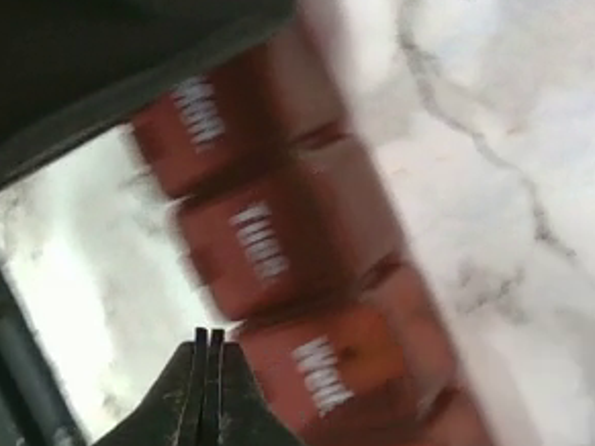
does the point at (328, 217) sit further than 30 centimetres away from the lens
Nope.
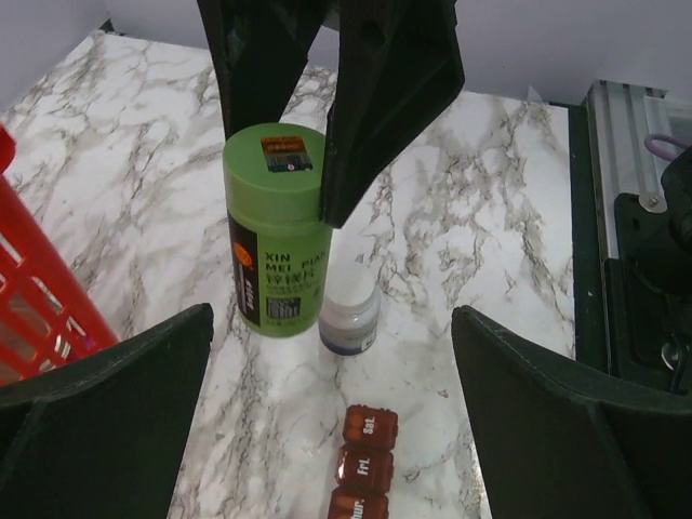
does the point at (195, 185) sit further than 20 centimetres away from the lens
Yep.
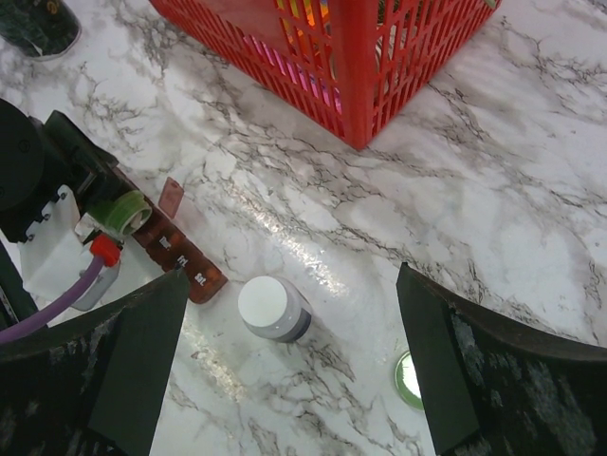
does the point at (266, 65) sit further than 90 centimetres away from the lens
Nope.
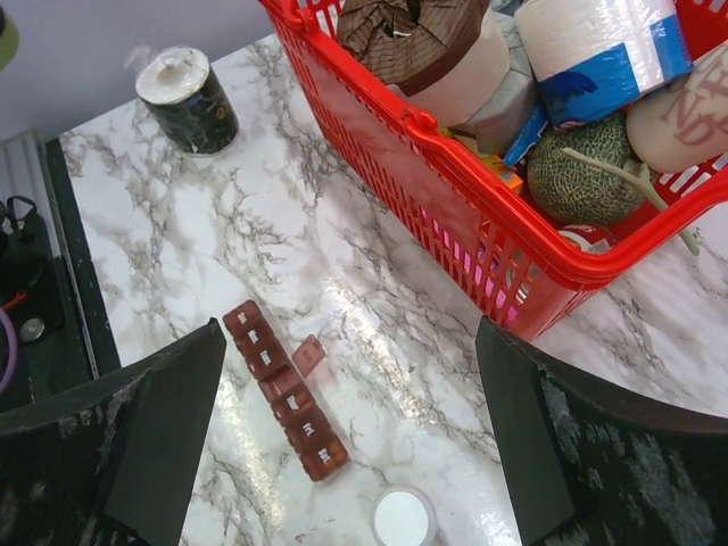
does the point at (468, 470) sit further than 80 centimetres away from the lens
Nope.
